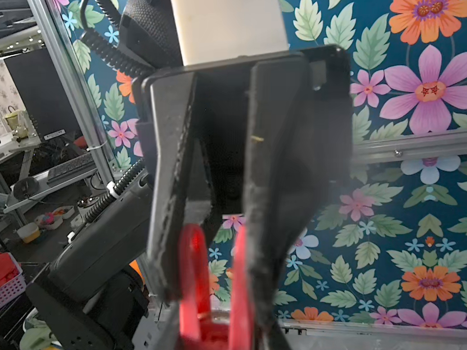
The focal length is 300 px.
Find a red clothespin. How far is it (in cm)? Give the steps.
Pixel: (218, 348)
Edges: (180, 325), (253, 323)
Apparent size = √((253 − 180)² + (325 − 323)²) = 73 px
Physical size ≈ 1.8 cm
Depth = focal length × physical size / apparent size = 300 × 1.8 / 73 = 7.4 cm
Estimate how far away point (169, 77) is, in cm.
12.4
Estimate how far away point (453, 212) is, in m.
0.544
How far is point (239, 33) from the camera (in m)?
0.129
